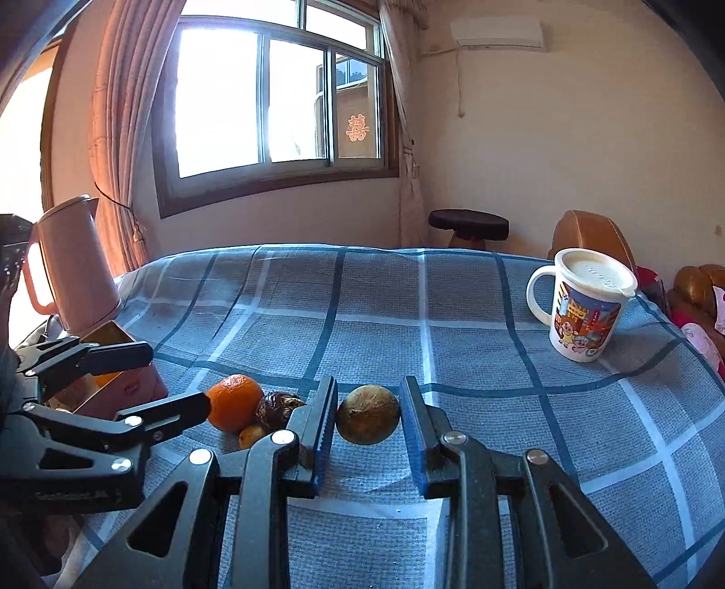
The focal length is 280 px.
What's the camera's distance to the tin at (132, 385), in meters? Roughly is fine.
0.17

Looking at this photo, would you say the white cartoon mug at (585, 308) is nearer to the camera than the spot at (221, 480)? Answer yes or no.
No

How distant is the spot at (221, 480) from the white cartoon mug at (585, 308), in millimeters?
287

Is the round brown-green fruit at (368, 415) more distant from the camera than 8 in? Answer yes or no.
No

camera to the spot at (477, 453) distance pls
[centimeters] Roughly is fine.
7

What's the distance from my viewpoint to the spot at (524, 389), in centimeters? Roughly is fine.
21

